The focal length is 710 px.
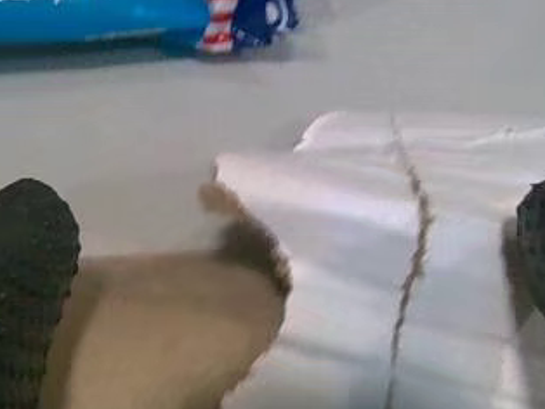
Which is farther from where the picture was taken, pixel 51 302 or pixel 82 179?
pixel 82 179

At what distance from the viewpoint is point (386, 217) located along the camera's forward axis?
10.5 cm

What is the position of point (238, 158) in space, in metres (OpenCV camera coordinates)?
(-0.006, -0.008, 0.118)

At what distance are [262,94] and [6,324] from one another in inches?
4.43

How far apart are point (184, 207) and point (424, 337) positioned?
0.064 m

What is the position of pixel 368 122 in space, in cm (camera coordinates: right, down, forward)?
(1.8, -1.6, 13.3)

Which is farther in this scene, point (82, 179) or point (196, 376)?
point (82, 179)

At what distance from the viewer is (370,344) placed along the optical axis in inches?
3.78

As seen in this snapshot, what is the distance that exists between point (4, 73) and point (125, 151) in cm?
4.8

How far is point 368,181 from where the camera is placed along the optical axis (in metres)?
0.111

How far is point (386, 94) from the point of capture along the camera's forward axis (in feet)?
0.579

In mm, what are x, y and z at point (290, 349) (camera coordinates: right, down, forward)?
(2, 19, 96)

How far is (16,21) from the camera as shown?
0.541ft

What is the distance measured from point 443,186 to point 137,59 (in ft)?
0.334

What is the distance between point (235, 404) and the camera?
9.3cm

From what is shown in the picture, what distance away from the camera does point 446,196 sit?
4.36 inches

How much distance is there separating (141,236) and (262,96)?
0.182 ft

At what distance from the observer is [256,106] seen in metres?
0.172

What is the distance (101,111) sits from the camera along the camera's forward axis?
168mm

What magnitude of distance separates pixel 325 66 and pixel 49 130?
73 millimetres

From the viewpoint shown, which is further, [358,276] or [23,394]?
[358,276]

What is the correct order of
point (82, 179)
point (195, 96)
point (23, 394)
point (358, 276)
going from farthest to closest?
point (195, 96), point (82, 179), point (358, 276), point (23, 394)

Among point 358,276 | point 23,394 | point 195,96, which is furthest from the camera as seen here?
point 195,96
